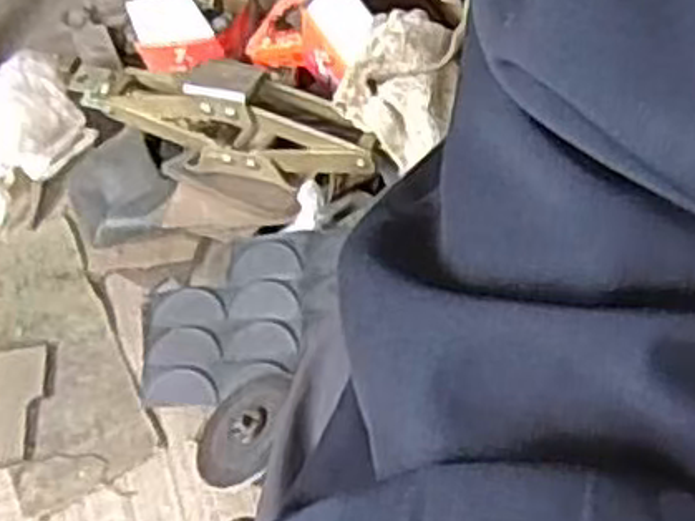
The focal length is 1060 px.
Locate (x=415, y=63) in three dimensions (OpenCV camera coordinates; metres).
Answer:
(0.061, -0.163, 0.887)

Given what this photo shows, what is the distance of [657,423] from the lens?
23.7 centimetres

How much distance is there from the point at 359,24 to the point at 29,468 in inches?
17.93

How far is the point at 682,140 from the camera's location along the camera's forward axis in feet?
0.730

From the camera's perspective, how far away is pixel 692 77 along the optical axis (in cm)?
22.4

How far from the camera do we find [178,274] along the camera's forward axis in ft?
3.389

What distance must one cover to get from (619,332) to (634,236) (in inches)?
1.12

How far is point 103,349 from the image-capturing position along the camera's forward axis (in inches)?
39.64

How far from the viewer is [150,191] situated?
108.3 centimetres

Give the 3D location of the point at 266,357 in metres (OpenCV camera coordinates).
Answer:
(-0.058, 0.078, 0.893)

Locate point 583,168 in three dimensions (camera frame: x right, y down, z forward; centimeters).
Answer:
(5.8, -2.3, 25.5)

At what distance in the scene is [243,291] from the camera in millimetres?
930

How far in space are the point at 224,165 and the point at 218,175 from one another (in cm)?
2.0

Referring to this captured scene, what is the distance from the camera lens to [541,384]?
239 millimetres

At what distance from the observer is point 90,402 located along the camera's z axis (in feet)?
3.179
